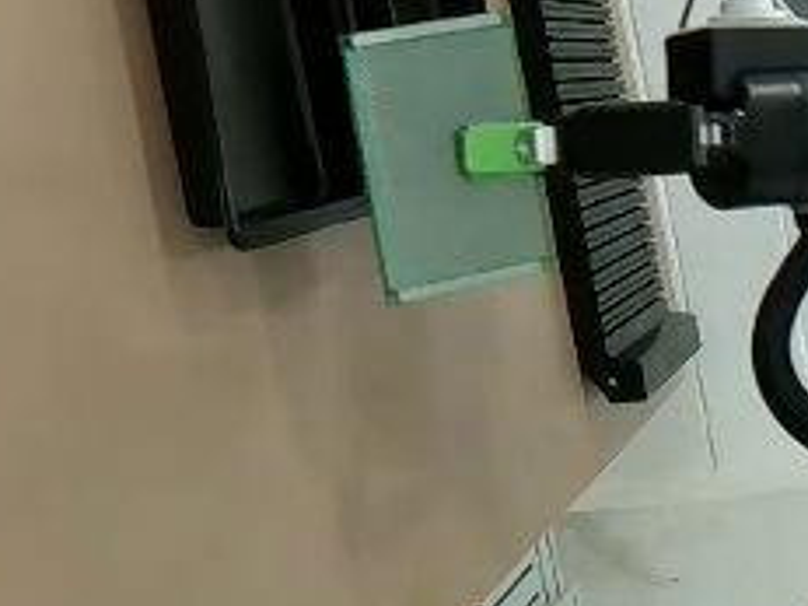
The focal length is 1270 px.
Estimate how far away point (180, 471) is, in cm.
48.6
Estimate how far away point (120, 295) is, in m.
0.469
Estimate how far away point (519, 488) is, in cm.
78.6
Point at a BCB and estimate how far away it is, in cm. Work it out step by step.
Pixel: (435, 162)
Opposite edges: (423, 21), (471, 290)
Span in pixels = sqrt((471 - 423)^2 + (290 - 21)^2) = 273 px
Physical span ≈ 12.0 cm
Depth = focal length * physical span / span in pixels = 1270 * 12.0 / 273 = 55.8 cm
